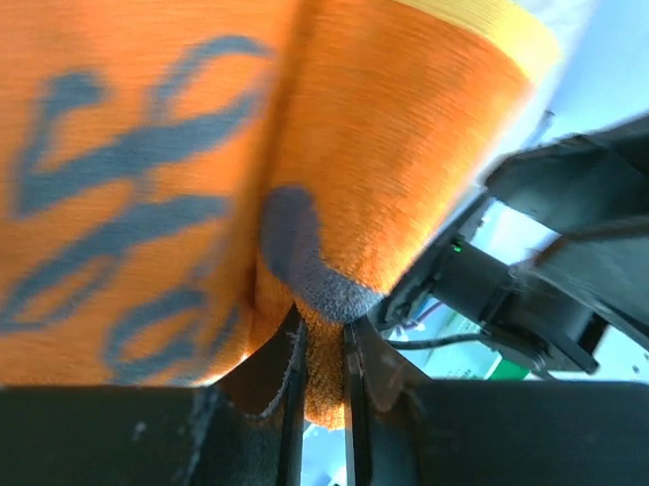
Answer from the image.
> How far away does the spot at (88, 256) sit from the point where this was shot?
9.6 cm
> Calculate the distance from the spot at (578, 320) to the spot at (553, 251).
27.7 cm
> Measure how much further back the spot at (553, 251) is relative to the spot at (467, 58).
2.2 cm
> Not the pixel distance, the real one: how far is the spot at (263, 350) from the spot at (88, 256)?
4.2 cm
